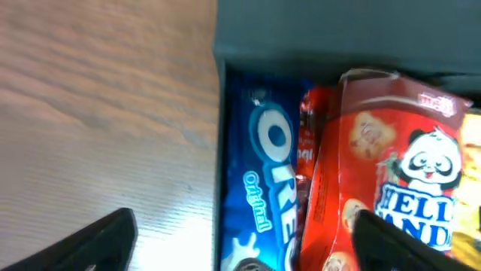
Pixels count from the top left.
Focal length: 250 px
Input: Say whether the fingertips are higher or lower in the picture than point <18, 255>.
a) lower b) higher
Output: b)
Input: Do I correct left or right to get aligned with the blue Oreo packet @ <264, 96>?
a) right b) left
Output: a)
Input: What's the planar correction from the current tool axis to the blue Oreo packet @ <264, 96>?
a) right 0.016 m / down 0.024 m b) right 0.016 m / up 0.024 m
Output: b)
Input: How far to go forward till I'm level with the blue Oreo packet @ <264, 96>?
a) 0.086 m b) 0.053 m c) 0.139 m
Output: a)
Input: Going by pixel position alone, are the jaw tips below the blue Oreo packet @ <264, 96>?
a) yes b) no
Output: a)
